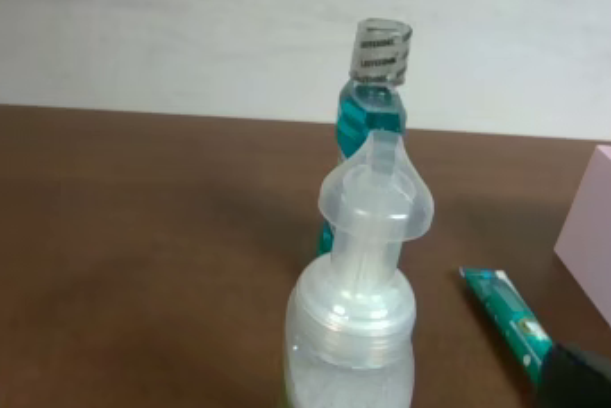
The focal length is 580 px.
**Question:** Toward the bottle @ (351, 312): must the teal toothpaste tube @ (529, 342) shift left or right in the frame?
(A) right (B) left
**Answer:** B

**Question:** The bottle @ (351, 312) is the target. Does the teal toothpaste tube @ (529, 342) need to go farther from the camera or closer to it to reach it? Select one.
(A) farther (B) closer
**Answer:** B

